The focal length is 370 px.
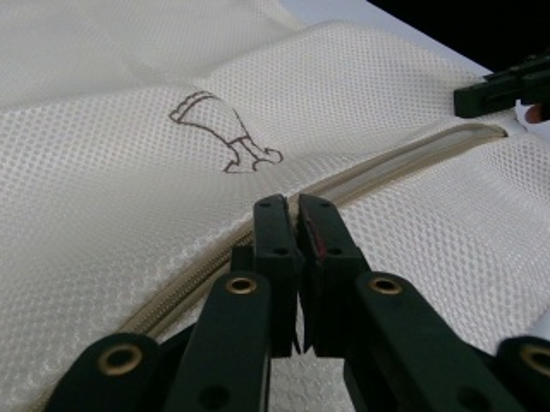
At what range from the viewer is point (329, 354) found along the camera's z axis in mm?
81

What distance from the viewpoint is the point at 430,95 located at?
29.6 cm

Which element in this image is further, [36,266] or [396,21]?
[396,21]

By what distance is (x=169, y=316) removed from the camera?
11.7cm

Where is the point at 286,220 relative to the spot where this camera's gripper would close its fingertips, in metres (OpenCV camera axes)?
(-0.001, -0.003, -0.019)

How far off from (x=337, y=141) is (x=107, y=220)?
0.177 meters

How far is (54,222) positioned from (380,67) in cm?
25.8

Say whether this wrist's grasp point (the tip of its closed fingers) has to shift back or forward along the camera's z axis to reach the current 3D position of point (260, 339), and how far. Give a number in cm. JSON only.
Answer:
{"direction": "back", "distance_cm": 5.4}

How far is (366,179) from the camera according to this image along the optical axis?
0.175 metres

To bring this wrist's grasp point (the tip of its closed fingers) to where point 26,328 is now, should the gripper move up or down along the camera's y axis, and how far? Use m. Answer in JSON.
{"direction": "down", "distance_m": 0.035}

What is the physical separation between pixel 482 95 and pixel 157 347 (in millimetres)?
291

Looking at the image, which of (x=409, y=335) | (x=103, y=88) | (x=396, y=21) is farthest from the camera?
(x=396, y=21)

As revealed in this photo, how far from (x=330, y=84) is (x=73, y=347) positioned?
0.850 feet

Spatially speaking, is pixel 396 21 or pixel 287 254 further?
pixel 396 21

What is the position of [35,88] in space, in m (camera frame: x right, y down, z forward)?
(-0.164, -0.081, 0.243)

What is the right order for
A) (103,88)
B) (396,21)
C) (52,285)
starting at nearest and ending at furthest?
(52,285), (103,88), (396,21)

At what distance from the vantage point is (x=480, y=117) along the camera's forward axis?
0.914ft

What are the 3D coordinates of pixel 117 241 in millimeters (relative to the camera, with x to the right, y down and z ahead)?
(-71, 16, 164)

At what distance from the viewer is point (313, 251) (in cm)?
8.1

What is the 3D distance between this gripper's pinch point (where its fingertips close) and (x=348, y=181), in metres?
0.067

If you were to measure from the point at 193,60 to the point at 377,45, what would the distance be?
153 mm

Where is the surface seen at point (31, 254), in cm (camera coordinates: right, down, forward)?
(-10.9, 2.2, 15.9)

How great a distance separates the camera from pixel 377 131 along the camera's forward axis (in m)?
0.293

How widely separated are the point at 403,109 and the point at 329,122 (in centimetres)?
5.9

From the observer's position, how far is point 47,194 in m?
0.189

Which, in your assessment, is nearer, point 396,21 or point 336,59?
point 336,59

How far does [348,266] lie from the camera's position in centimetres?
7.7
